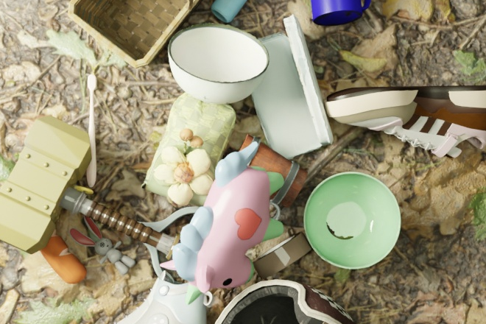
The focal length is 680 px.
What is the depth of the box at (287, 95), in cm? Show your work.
Edges: (284, 18), (322, 147)
Real size ~ 21.1 cm
Size in the image = sqrt((322 - 284)**2 + (147 - 18)**2) = 134 px
Distance = focal length * real size / size in the image = 680 * 21.1 / 134 = 107.1 cm
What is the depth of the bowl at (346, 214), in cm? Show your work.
Edges: (303, 221), (401, 221)
Real size ~ 15.5 cm
Size in the image = 401 - 303 = 98 px
Distance = focal length * real size / size in the image = 680 * 15.5 / 98 = 107.6 cm
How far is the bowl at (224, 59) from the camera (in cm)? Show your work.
Edges: (168, 63), (268, 63)
Real size ~ 15.3 cm
Size in the image = 268 - 168 = 100 px
Distance = focal length * real size / size in the image = 680 * 15.3 / 100 = 104.0 cm
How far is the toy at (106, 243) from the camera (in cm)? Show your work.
Edges: (70, 228), (124, 275)
Real size ~ 11.2 cm
Size in the image = sqrt((124 - 70)**2 + (275 - 228)**2) = 72 px
Distance = focal length * real size / size in the image = 680 * 11.2 / 72 = 105.8 cm
